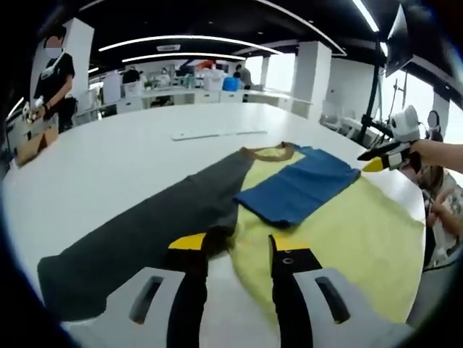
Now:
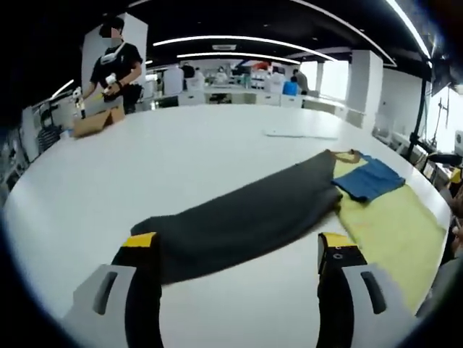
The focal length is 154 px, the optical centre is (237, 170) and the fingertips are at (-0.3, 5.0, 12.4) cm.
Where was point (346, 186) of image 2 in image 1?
[257, 203]
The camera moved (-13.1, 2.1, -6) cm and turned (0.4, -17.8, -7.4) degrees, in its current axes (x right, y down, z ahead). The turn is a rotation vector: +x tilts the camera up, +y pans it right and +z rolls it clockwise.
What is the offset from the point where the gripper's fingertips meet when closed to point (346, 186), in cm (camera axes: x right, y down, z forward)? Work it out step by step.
In image 1: (257, 203)
Lens distortion: too large to triangulate
Depth ≈ 24.0 cm
Right of the camera ≈ 21.0 cm
Down from the camera ≈ 3.1 cm
From the fingertips = (right, down, depth) - fingertips = (21.0, 3.1, 24.0) - (-0.3, 5.0, 12.4) = (21.3, -1.9, 11.6) cm
If I closed now, would that point be between the fingertips? no
